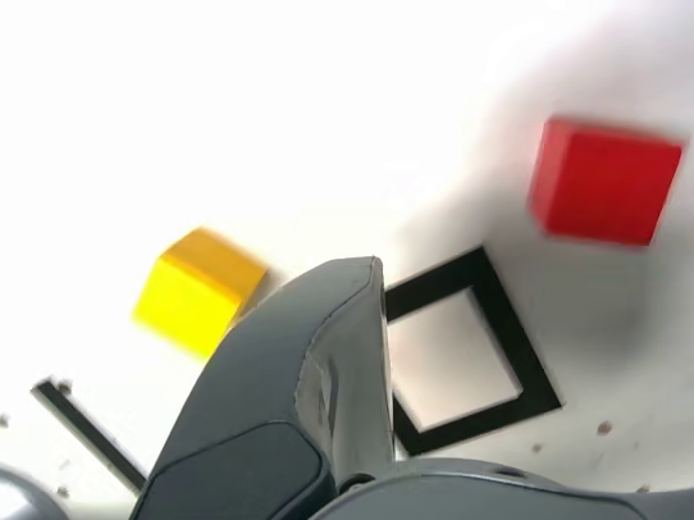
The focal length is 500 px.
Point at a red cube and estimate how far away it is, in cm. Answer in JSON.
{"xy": [603, 178], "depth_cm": 17.8}
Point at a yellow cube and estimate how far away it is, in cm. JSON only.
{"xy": [202, 282], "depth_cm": 21.5}
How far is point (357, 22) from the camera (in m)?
0.197
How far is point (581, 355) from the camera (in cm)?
25.5
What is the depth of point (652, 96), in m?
0.197
